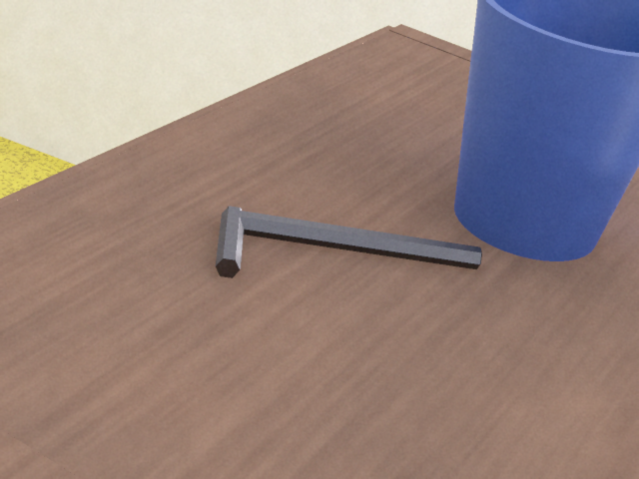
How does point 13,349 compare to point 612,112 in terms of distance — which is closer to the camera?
point 13,349

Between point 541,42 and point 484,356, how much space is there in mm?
92

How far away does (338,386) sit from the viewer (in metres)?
0.305

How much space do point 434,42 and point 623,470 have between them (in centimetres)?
28.4

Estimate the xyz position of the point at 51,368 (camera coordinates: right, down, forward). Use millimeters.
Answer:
(-66, 32, 290)

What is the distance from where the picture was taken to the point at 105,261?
335 millimetres

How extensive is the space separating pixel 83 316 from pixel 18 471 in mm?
62

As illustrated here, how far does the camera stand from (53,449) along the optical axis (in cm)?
26.6

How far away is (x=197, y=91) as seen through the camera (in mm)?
3141

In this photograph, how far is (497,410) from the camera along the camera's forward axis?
0.309 metres

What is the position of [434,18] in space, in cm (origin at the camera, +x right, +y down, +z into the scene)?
(27.3, -52.3, 280.2)

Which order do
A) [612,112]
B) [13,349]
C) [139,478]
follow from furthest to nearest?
[612,112] > [13,349] > [139,478]

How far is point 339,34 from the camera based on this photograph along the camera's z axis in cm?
291.3

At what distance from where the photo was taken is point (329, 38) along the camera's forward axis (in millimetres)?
2928

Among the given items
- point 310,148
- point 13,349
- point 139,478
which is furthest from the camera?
point 310,148

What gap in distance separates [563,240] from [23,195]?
0.555 feet

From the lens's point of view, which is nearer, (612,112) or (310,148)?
(612,112)

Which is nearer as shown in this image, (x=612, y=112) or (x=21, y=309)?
(x=21, y=309)

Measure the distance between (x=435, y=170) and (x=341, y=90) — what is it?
6.7 centimetres

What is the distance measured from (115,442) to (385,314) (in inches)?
3.81

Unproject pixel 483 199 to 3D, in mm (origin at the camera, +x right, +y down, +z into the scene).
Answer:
(53, -13, 379)

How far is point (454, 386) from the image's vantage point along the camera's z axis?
314 mm

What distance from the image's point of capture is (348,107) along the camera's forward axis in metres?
0.459
